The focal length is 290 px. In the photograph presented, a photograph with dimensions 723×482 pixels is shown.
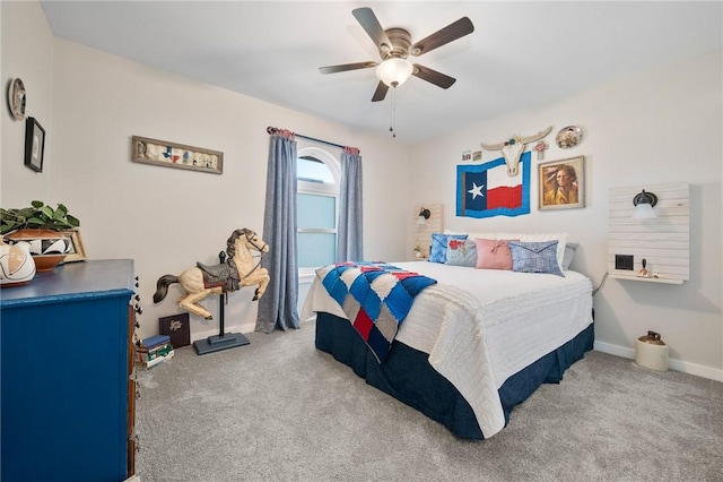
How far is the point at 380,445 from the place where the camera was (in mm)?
1493

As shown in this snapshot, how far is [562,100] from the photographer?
3076 mm

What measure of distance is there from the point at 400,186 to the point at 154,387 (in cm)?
386

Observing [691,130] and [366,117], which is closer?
[691,130]

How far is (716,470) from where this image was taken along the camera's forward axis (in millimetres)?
1356

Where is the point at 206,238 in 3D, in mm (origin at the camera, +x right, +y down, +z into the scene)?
(-1582, -29, 2982)

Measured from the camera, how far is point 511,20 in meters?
2.01

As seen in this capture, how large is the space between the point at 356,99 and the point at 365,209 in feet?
5.02

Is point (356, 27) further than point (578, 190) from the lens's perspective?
No

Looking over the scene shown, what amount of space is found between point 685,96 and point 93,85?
4896mm

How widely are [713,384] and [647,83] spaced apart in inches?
97.8

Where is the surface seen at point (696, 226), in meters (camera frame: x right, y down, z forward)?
(2.70, -0.11, 2.36)

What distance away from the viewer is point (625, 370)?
2.38m

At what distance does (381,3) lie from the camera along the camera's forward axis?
1.88 metres

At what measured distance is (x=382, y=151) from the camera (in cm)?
443

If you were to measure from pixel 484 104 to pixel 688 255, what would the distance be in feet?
7.40

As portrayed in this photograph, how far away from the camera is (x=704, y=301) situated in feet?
7.66

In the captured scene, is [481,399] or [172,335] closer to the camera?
[481,399]

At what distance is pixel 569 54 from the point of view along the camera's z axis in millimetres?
2375

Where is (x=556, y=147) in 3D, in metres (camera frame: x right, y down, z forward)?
(2.08, -1.00, 3.13)

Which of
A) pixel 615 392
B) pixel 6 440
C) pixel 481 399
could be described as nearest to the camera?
pixel 6 440

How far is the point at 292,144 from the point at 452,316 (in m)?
2.74

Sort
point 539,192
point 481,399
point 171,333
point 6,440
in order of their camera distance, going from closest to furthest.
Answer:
point 6,440, point 481,399, point 171,333, point 539,192
